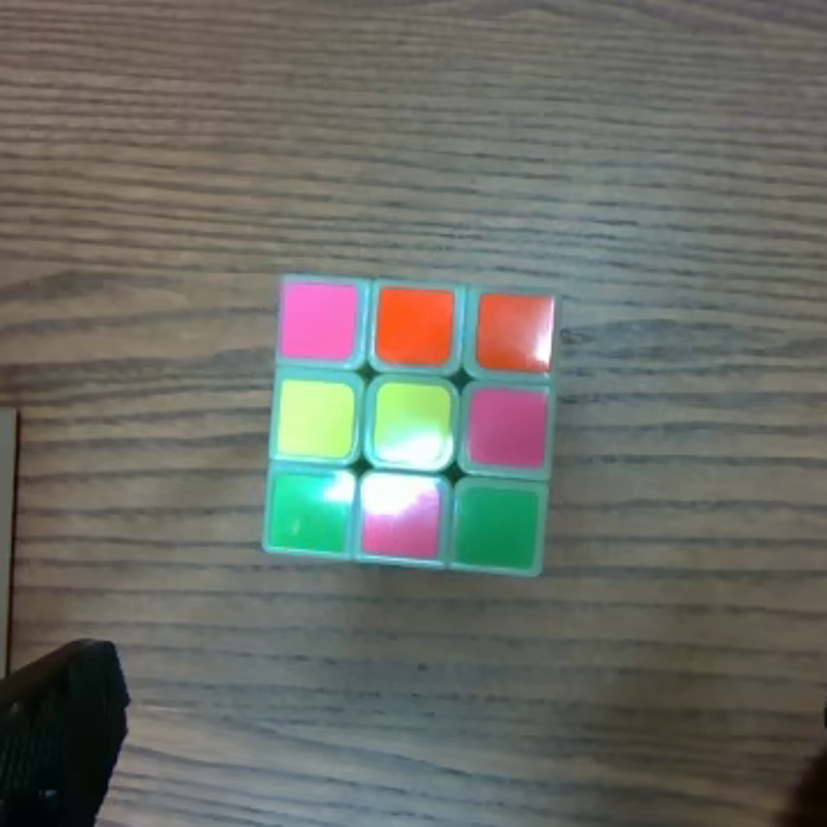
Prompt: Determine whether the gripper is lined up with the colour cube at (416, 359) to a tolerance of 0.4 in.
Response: No

